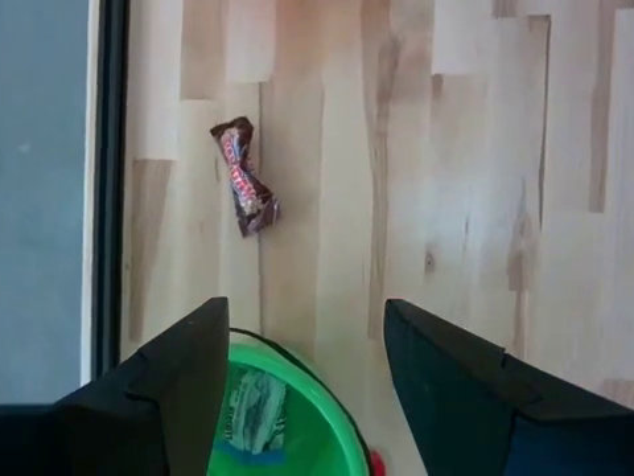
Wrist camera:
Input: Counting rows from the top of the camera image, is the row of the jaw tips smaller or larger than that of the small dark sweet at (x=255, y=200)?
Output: Larger
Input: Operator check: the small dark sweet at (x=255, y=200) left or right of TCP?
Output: Left
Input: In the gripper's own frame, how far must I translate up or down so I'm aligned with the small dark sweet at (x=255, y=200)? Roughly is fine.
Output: 3 cm down
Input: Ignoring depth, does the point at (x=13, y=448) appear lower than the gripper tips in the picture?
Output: Yes
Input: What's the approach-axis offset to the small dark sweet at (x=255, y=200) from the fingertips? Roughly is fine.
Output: 25 cm
